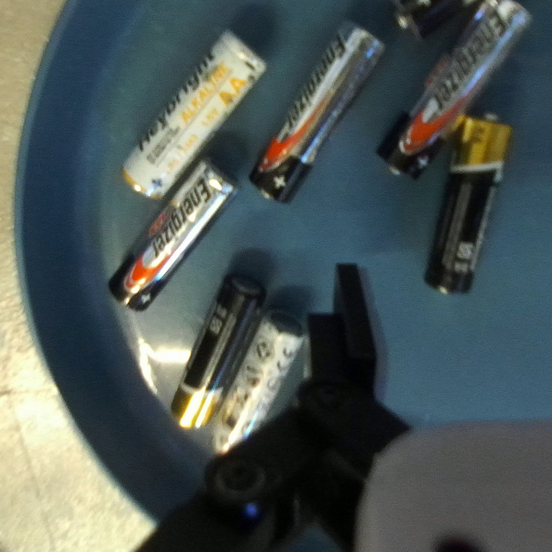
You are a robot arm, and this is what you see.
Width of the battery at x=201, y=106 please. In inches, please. ~0.5 in
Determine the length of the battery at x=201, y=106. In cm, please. ~4.8 cm
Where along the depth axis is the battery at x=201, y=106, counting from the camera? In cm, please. ~16.0 cm
